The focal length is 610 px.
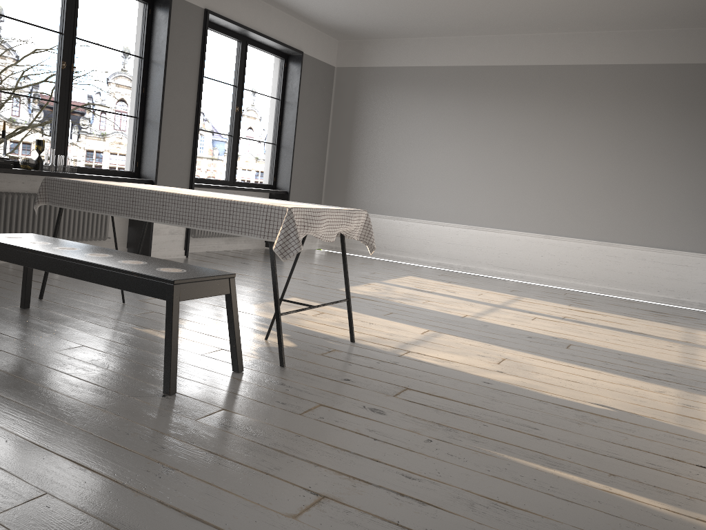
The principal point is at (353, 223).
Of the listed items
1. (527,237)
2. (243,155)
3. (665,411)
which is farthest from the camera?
(243,155)

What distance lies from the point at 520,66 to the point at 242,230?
18.0 feet

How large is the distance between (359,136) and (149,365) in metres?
6.14

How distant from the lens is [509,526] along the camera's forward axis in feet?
5.64

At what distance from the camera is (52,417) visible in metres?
2.14

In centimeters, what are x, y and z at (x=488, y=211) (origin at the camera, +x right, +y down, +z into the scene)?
(170, -15, 767)

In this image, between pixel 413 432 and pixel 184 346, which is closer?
pixel 413 432

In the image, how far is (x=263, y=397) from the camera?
2.54 metres

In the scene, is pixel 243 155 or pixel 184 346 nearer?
pixel 184 346

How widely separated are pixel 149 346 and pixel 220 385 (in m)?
0.67

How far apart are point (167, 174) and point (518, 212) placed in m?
4.13

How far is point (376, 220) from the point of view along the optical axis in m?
8.42

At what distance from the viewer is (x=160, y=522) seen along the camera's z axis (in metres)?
1.57

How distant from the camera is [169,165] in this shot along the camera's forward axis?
6.22 meters

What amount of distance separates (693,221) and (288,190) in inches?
188

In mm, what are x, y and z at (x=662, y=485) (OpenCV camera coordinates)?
(1058, 895, 2083)

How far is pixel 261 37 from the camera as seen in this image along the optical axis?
23.8ft

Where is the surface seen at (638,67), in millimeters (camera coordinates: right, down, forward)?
(3207, -1749, 6844)

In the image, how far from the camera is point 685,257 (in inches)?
260

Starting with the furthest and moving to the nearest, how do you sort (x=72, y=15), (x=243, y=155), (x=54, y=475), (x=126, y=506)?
1. (x=243, y=155)
2. (x=72, y=15)
3. (x=54, y=475)
4. (x=126, y=506)

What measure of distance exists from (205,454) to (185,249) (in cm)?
475

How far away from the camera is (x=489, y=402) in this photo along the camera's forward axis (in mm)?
2765

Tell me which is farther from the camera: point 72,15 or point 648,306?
point 648,306
